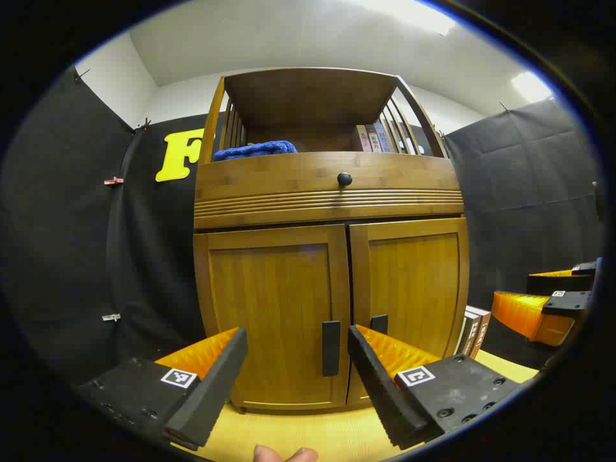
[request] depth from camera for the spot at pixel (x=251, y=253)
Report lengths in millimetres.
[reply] It's about 346 millimetres away.
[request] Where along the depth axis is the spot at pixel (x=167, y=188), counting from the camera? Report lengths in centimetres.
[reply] Estimated at 74.6 centimetres.
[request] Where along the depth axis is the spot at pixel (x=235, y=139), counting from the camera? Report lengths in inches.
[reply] Roughly 24.6 inches.
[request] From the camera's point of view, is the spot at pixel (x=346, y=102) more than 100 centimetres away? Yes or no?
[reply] no
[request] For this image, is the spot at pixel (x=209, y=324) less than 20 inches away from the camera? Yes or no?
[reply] yes
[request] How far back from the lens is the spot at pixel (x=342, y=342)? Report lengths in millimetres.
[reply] The spot at pixel (x=342, y=342) sits about 335 millimetres away.
